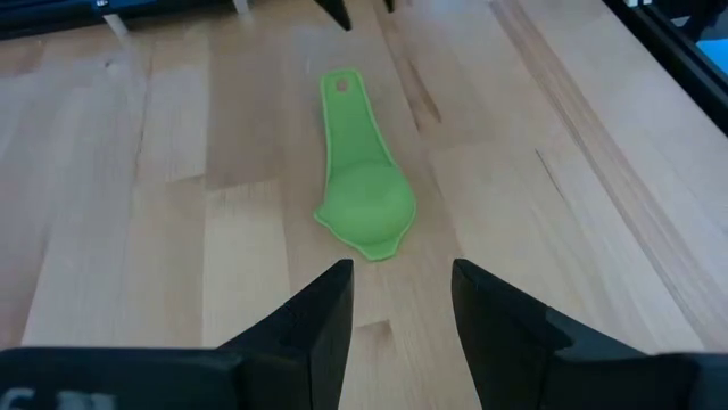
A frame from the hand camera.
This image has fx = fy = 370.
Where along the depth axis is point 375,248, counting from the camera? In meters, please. Somewhere near 0.202 meters.
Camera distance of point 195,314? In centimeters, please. The depth is 19.3 centimeters.
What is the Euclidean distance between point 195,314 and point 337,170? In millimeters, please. Straight line: 112 millimeters.
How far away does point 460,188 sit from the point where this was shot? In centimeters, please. Looks like 22.4 centimeters.
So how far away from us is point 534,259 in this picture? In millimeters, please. About 198 millimeters from the camera.
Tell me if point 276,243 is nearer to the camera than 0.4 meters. yes
